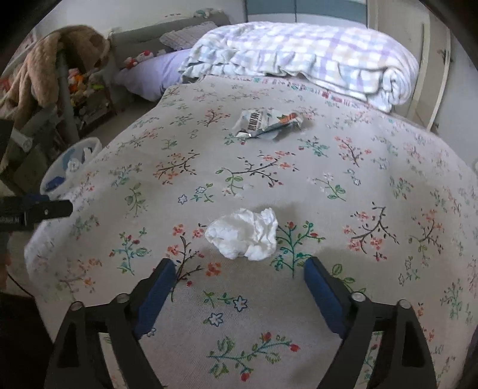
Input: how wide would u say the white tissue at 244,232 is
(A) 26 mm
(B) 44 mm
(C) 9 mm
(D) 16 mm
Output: B
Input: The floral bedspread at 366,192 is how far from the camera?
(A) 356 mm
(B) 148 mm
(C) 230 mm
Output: B
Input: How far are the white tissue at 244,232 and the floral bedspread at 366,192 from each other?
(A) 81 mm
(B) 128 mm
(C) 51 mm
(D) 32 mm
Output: B
